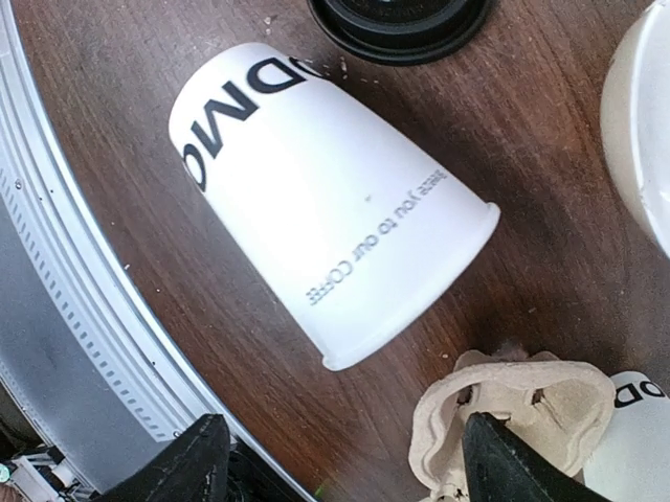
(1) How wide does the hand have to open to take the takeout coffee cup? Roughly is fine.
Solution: It measures about 0.06 meters.
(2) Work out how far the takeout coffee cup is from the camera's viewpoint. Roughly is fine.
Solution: 0.10 meters from the camera.
